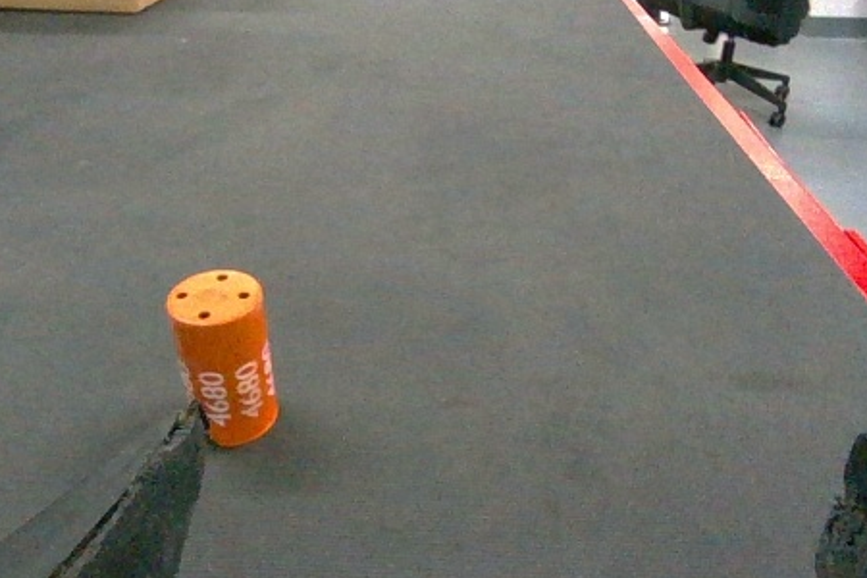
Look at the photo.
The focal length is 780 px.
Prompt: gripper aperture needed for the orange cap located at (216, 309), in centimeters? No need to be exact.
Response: Roughly 4 centimeters.

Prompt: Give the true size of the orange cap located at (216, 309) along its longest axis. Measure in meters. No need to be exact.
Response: My estimate is 0.09 meters.

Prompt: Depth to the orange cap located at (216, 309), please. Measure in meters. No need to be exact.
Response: I'd estimate 0.36 meters.

